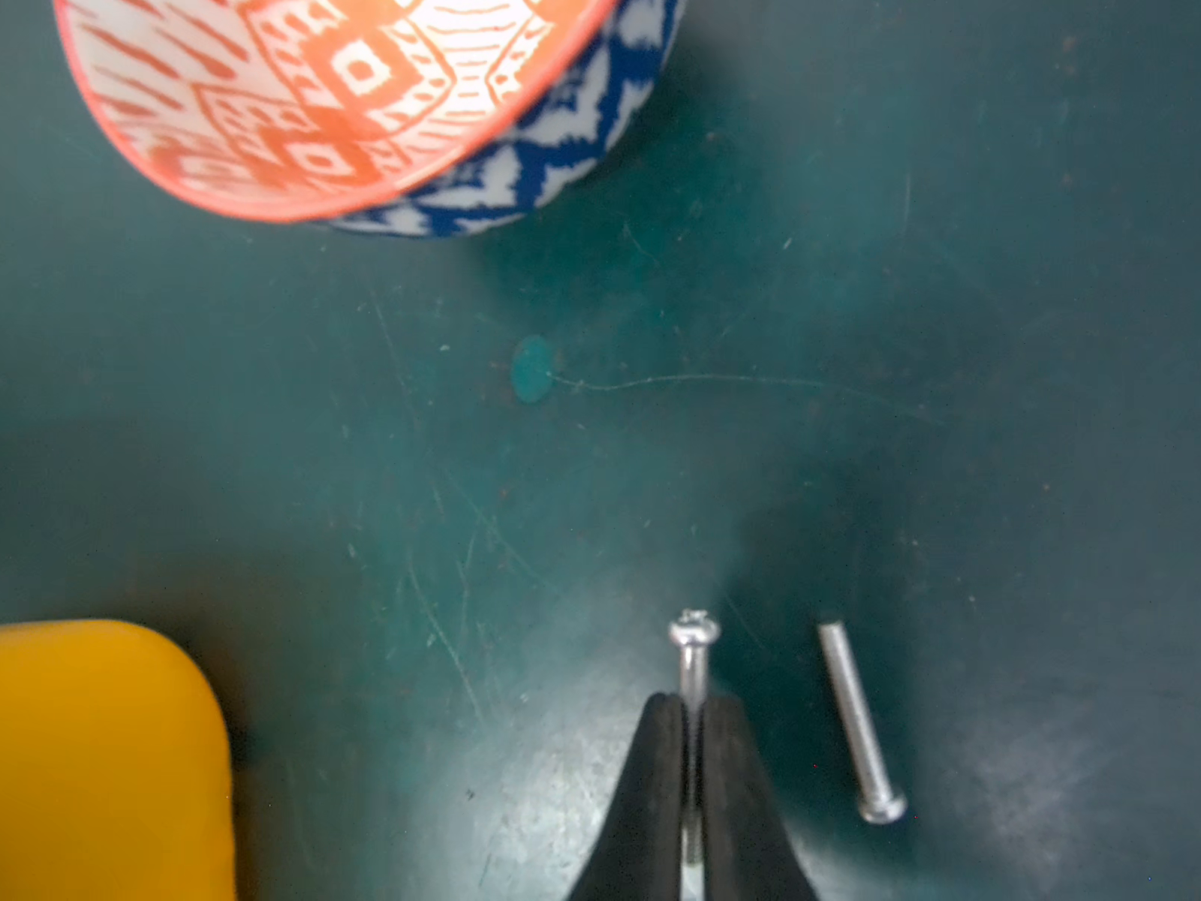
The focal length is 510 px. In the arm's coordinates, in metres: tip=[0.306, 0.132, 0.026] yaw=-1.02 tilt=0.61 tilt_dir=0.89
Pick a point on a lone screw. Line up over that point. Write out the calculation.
Lone screw: pixel (693, 643)
Where the gripper would land: (679, 730)
Error right in the picture ≈ 0.003 m
Error up in the picture ≈ 0.017 m
Picture right, in the arm's axes = (cos(yaw), sin(yaw)) = (cos(-1.02), sin(-1.02)) = (0.523, -0.852)
Picture up, in the arm's axes = (-sin(yaw), cos(yaw)) = (0.852, 0.523)
Move = error right × picture right + error up × picture up = 0.003 × (0.523, -0.852) + 0.017 × (0.852, 0.523) = (0.016, 0.006) m
Goal = tip + move = (0.306, 0.132) + (0.016, 0.006) = (0.322, 0.138) m
Distance to move = √(0.016² + 0.006²) = 0.017 m
Lined up before the move (within 0.02 m)? 0.017 < 0.02, so yes
